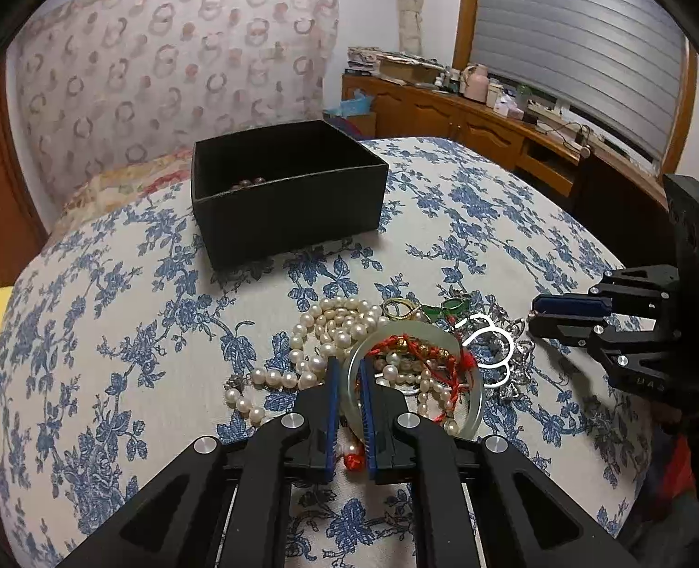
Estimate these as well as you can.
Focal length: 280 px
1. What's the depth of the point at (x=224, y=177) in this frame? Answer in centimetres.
24.0 centimetres
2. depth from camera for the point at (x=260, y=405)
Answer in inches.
4.8 inches
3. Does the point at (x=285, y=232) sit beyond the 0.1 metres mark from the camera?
yes
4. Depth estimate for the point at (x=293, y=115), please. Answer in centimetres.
183.3 centimetres
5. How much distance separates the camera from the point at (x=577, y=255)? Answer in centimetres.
23.3 centimetres
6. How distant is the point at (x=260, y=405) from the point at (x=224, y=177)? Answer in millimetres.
214 millimetres
